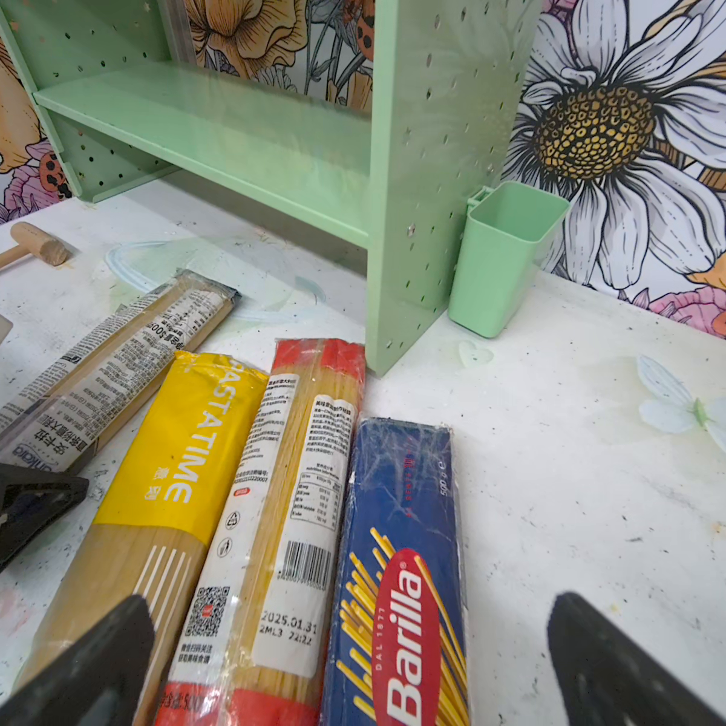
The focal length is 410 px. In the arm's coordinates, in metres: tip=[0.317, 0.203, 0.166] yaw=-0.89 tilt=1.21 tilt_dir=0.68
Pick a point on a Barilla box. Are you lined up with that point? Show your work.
Barilla box: pixel (395, 663)
Spot straight below the gripper: (346, 699)
Error right in the image ≈ 0.022 m
Error up in the image ≈ 0.012 m
Image right, in the arm's axes = (cos(yaw), sin(yaw)) = (cos(-0.89), sin(-0.89)) = (0.629, -0.777)
Image up, in the arm's axes = (-sin(yaw), cos(yaw)) = (0.777, 0.629)
Move = error right × image right + error up × image up = 0.022 × (0.629, -0.777) + 0.012 × (0.777, 0.629) = (0.023, -0.010) m
Goal = tip + move = (0.317, 0.203) + (0.023, -0.010) = (0.340, 0.193) m
Length of the move = √(0.023² + (-0.010)²) = 0.025 m
Lined up (within 0.02 m)? 0.025 ≥ 0.02, so no
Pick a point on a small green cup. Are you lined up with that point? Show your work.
Small green cup: pixel (516, 213)
Spot straight below the gripper: (346, 699)
Error right in the image ≈ 0.162 m
Error up in the image ≈ 0.336 m
Image right, in the arm's axes = (cos(yaw), sin(yaw)) = (cos(-0.89), sin(-0.89)) = (0.629, -0.777)
Image up, in the arm's axes = (-sin(yaw), cos(yaw)) = (0.777, 0.629)
Move = error right × image right + error up × image up = 0.162 × (0.629, -0.777) + 0.336 × (0.777, 0.629) = (0.363, 0.085) m
Goal = tip + move = (0.317, 0.203) + (0.363, 0.085) = (0.680, 0.288) m
Length of the move = √(0.363² + 0.085²) = 0.373 m
Lined up (within 0.02 m)? 0.373 ≥ 0.02, so no
